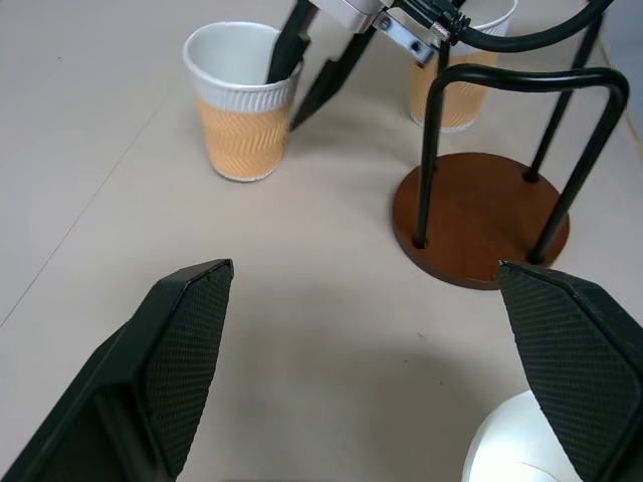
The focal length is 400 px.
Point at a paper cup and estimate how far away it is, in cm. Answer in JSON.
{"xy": [244, 110], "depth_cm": 24.1}
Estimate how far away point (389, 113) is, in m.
0.330
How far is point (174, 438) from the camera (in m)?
0.069
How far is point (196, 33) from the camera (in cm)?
25.4
